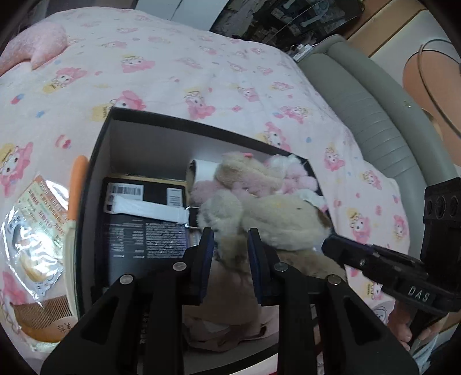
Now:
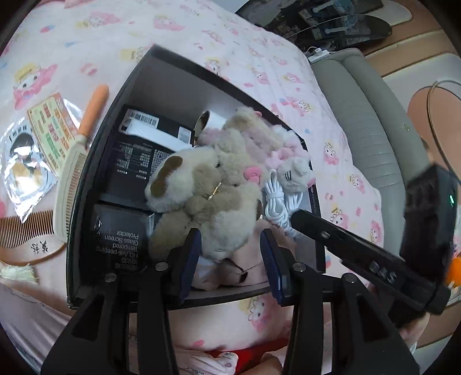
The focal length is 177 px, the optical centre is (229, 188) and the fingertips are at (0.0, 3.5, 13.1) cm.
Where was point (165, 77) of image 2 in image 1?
[137, 138]
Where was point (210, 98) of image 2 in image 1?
[192, 147]
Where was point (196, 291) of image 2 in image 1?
[215, 354]
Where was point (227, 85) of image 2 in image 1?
[205, 129]
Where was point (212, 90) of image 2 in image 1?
[191, 139]
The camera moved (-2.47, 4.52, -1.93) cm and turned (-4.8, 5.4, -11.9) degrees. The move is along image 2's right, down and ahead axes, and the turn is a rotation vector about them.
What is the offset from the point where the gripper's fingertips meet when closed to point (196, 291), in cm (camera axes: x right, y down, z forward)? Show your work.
In image 1: (215, 354)
Lens distortion: too large to triangulate
Estimated depth ≈ 13.3 cm
Right of the camera ≈ -2.8 cm
Down from the camera ≈ 9.0 cm
Offset = (right, down, depth) − fingertips = (-2.8, 9.0, 13.3) − (0.0, 3.5, 13.1) = (-2.8, 5.5, 0.2) cm
Between the fingers? no
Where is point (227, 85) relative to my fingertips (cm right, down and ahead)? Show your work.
In image 1: (205, 129)
Lens distortion: large, but it mostly cancels out here
Corrected for the turn = (205, 129) rotated by (4.8, -5.4, 11.9) degrees = (202, 105)
Parallax in x = 202 − 227 = -25 px
Pixels from centre = 202 − 229 = -27 px
Depth = (focal length × move right − pixels from centre × move ahead) / parallax = (177 × (-2.47) − (-27) × (-1.93)) / (-25) = (-437.19 − 52.11) / (-25) = -489.3 / (-25) = 19.6 cm
Right of the camera ≈ -0.2 cm
Down from the camera ≈ -12.9 cm
Offset = (right, down, depth) − fingertips = (-0.2, -12.9, 19.6) − (0.0, 3.5, 13.1) = (-0.2, -16.4, 6.5) cm
Between the fingers? no
